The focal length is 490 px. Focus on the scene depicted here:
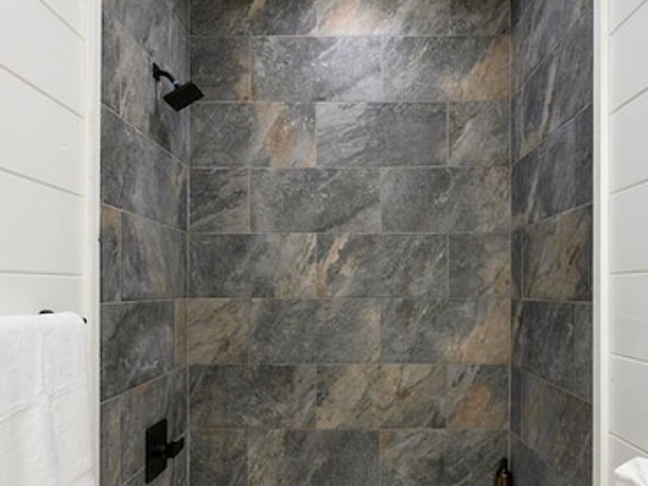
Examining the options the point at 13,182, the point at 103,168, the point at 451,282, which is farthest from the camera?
the point at 451,282

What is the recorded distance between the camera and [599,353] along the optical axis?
127 cm

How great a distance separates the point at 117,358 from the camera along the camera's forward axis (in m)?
1.54

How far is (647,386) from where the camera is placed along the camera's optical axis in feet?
3.53

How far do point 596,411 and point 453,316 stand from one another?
0.90 meters

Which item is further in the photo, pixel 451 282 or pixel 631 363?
pixel 451 282

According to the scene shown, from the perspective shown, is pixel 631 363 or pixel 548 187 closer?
pixel 631 363

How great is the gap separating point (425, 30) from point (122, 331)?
180 centimetres

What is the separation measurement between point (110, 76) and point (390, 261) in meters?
1.26

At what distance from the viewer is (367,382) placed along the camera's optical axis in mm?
2132

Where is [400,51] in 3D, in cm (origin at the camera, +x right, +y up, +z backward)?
(35, 85, -229)

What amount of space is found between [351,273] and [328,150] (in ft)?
1.85

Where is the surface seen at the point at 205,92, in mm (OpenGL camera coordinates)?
(-532, 668, -2336)

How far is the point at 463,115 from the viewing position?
224cm

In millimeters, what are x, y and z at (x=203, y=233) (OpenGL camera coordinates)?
(-539, 32, -2252)

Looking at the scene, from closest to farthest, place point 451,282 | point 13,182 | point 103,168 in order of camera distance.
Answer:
1. point 13,182
2. point 103,168
3. point 451,282

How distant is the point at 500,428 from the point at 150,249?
1.66 meters

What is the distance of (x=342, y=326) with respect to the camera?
2.16m

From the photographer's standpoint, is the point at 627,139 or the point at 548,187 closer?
the point at 627,139

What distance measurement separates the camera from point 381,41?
2297mm

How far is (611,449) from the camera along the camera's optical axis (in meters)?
1.22

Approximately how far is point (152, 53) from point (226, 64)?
0.48 m

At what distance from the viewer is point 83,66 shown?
57.0 inches
